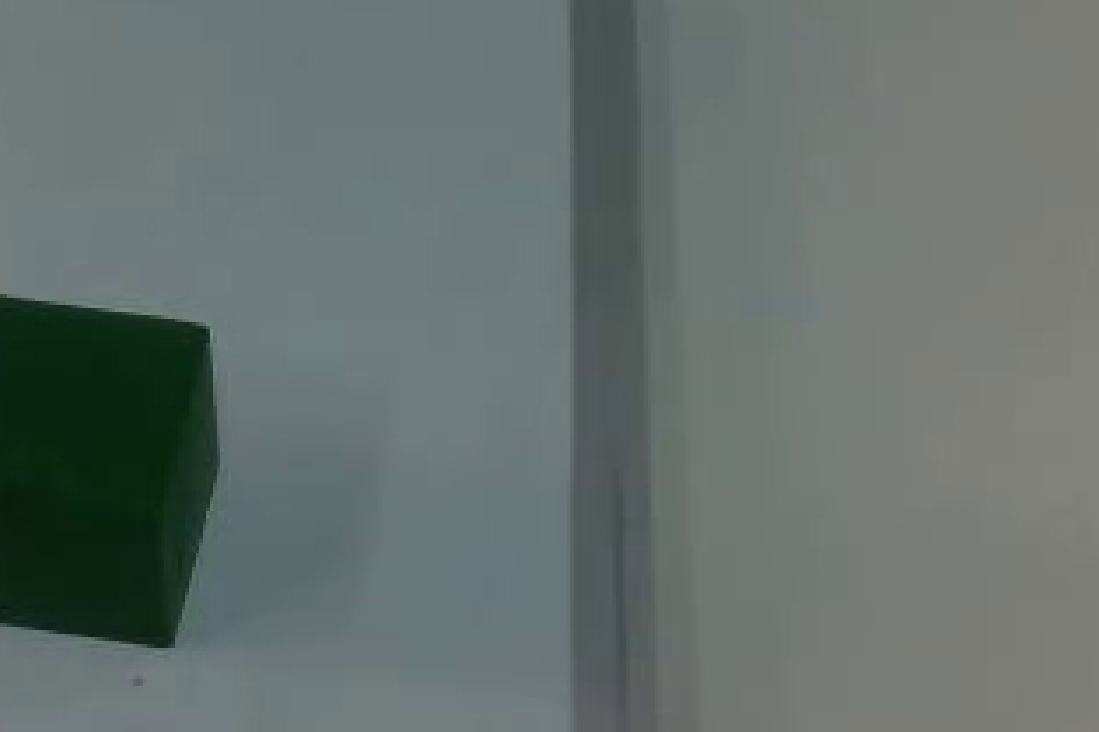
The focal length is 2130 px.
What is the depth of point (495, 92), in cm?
53.8
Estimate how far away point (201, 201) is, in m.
0.515
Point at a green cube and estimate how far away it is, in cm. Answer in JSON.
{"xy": [64, 467], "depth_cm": 39.8}
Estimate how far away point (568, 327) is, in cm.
48.4
